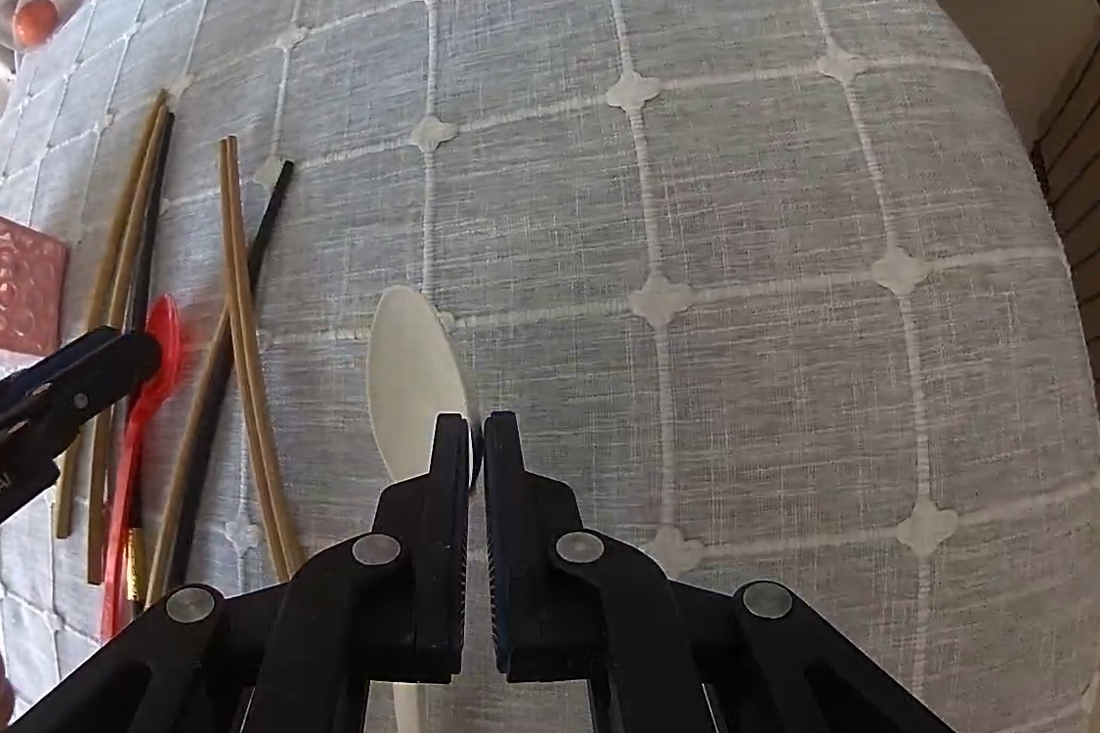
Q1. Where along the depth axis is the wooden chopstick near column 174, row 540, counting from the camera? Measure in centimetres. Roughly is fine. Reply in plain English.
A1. 19 centimetres, roughly.

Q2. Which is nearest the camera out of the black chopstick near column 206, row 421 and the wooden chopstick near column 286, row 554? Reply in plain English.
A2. I'd say the wooden chopstick.

